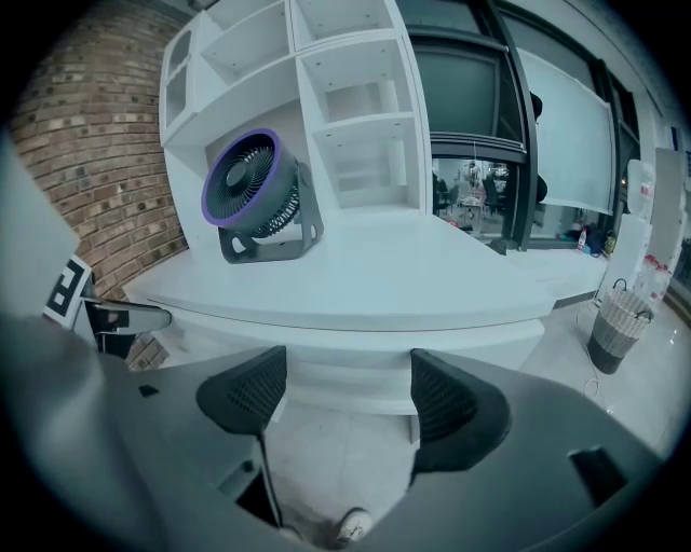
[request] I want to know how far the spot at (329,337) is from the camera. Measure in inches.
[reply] 4.3
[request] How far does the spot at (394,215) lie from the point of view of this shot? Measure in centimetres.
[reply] 39.3
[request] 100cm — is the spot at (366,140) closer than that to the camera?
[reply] yes
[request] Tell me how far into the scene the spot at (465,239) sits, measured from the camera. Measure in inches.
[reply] 7.9
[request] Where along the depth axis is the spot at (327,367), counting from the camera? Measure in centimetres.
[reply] 10.4
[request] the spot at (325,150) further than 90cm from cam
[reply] no
